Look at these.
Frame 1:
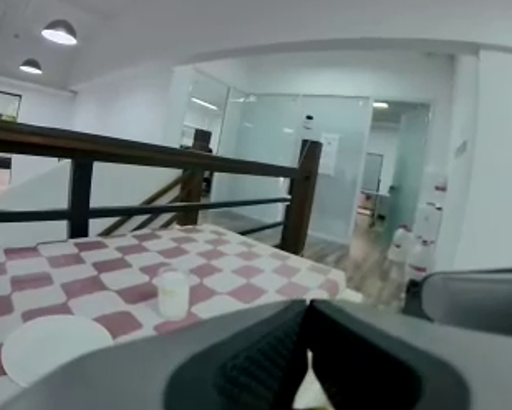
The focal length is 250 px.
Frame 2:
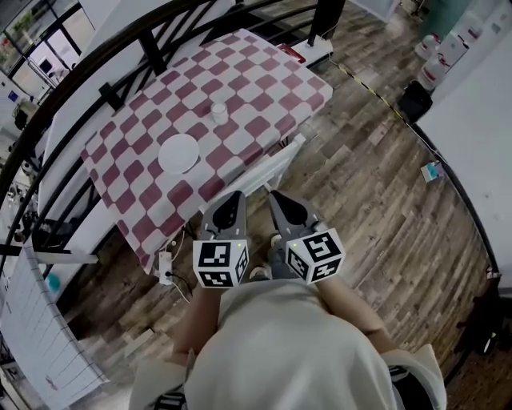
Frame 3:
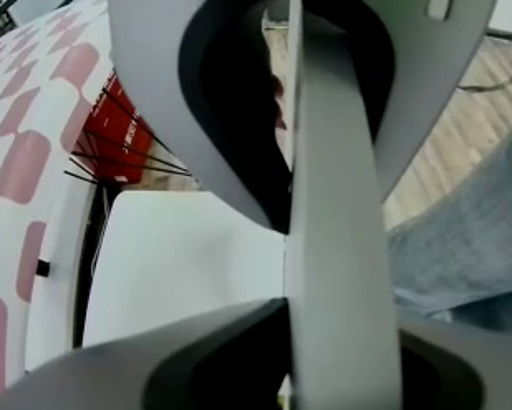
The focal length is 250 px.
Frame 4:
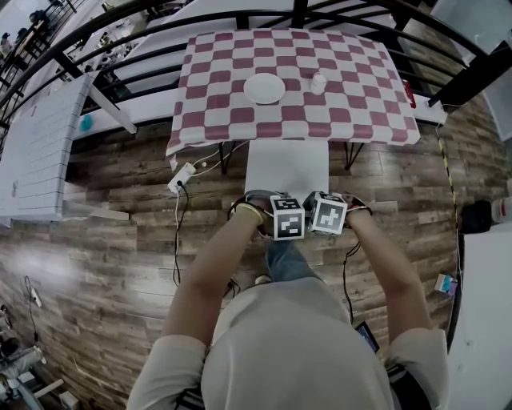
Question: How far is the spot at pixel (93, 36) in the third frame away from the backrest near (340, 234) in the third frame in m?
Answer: 0.47 metres

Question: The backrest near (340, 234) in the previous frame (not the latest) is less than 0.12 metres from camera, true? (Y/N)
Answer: Y

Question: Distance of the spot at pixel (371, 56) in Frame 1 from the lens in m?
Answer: 3.03 metres

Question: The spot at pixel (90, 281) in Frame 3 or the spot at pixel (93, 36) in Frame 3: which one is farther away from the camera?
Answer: the spot at pixel (90, 281) in Frame 3

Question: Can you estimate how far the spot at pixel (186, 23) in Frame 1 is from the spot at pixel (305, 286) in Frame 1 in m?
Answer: 3.38 metres

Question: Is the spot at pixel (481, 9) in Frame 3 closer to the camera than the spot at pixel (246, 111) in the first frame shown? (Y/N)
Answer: Y

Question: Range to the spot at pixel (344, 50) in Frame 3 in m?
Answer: 0.08 metres

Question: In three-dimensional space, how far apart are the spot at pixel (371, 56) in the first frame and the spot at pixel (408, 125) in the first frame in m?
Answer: 1.17 metres

